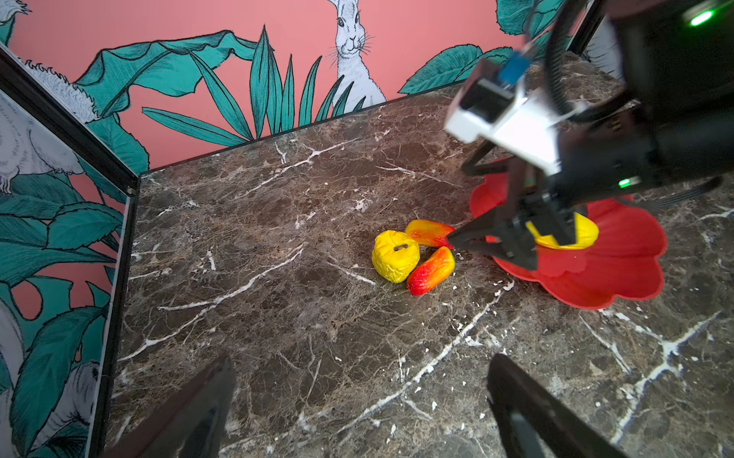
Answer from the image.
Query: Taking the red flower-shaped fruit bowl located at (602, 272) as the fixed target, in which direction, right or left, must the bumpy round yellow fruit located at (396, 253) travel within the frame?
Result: right
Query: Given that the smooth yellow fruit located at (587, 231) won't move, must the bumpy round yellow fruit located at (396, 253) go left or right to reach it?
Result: right
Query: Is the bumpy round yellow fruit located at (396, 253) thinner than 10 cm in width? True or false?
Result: true
